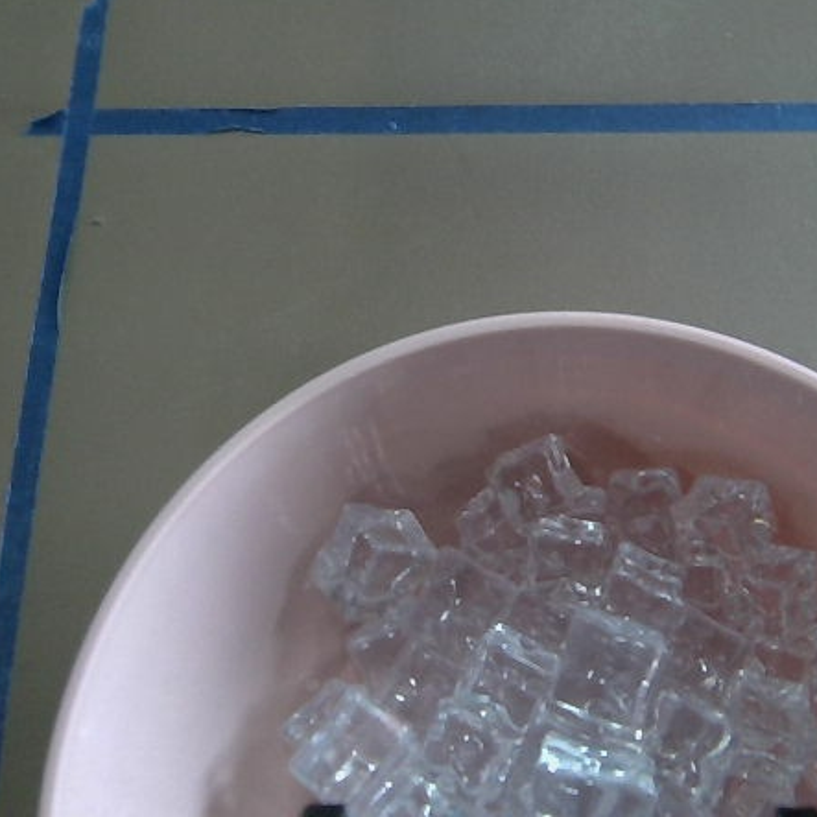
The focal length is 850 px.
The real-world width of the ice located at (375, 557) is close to 0.031 m.
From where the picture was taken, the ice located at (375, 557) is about 0.226 m away.
